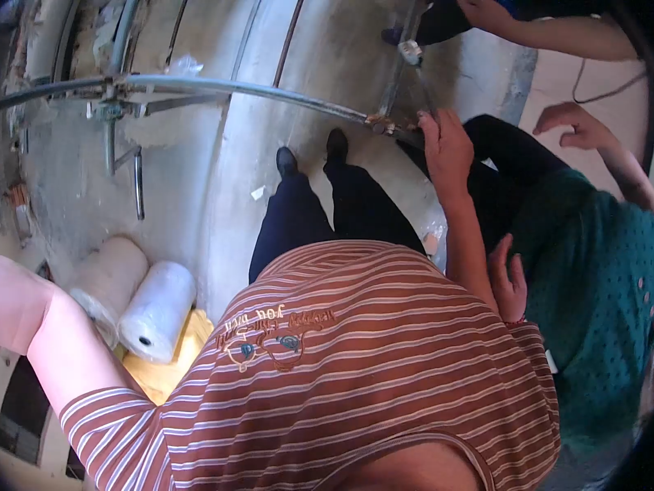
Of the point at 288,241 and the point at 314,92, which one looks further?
the point at 314,92

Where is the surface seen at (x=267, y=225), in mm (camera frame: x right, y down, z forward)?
(-146, -49, 606)

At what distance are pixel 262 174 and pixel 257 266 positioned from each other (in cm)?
95.2

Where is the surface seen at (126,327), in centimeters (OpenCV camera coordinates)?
(-133.2, 56.8, 122.8)

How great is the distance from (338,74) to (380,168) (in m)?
0.488

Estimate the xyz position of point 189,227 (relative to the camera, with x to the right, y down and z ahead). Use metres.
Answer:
(-0.982, -0.126, 1.609)

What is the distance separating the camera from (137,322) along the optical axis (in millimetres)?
1220

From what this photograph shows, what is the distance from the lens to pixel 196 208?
1.535 metres

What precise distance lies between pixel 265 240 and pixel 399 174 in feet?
2.784

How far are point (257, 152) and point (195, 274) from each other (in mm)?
1139

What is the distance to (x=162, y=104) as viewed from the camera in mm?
1050

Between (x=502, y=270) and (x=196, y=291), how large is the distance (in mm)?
2065

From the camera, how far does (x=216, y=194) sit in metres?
1.419

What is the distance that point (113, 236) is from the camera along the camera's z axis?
1496 mm

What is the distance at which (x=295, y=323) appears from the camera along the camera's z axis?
0.208 m

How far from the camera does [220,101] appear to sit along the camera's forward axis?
111.8 cm

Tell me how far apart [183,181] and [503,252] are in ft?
5.510

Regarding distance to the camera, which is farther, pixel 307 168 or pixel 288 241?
pixel 307 168

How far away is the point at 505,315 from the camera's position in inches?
12.73

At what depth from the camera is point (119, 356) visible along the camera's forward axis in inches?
48.33
